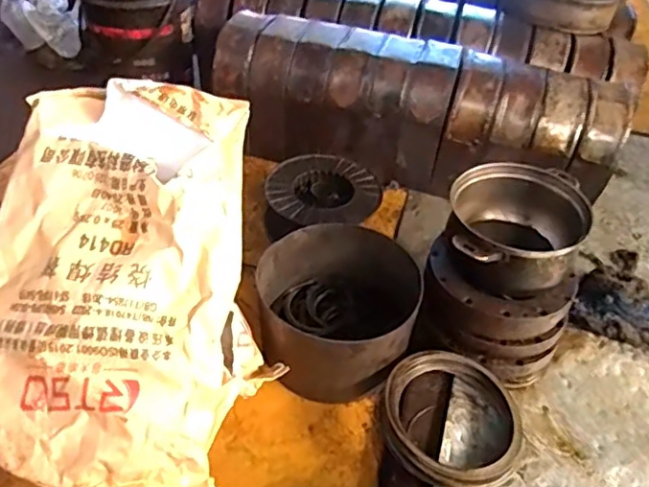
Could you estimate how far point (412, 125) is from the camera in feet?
4.00

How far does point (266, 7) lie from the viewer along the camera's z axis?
141.0 cm

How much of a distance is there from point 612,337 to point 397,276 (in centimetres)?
38.9

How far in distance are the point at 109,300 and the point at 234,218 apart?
0.20 m

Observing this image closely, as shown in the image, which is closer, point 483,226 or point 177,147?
point 177,147

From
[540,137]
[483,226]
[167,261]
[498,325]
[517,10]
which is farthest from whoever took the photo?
[517,10]

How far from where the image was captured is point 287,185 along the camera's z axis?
1.17 meters

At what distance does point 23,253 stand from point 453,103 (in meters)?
0.83

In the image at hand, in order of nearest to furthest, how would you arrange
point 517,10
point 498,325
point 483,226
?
point 498,325
point 483,226
point 517,10

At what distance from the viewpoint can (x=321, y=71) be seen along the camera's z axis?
1.20 m

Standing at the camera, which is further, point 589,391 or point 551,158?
point 551,158

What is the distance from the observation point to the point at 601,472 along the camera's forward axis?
0.87 m

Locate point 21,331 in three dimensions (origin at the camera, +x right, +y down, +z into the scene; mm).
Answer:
(-388, 112, 754)

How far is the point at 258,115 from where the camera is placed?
1245mm

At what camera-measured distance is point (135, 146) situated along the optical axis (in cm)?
90.9

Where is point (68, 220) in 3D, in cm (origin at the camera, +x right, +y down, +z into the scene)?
(-34.6, -3.2, 79.3)

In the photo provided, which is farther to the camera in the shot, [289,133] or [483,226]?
[289,133]

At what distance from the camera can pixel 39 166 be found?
2.718 ft

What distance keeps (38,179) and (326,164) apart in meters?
0.57

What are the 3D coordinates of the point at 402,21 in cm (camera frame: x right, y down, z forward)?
(18.6, -53.0, 138.9)

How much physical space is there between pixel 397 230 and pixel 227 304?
1.648ft

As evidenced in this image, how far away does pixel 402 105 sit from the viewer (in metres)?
1.20

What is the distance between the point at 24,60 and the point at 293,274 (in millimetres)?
1008
